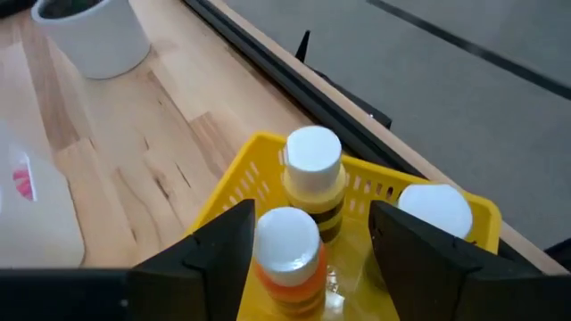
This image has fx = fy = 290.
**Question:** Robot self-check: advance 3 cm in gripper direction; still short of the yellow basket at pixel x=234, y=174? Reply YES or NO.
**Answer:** YES.

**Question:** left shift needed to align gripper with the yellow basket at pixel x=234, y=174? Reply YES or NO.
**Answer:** YES.

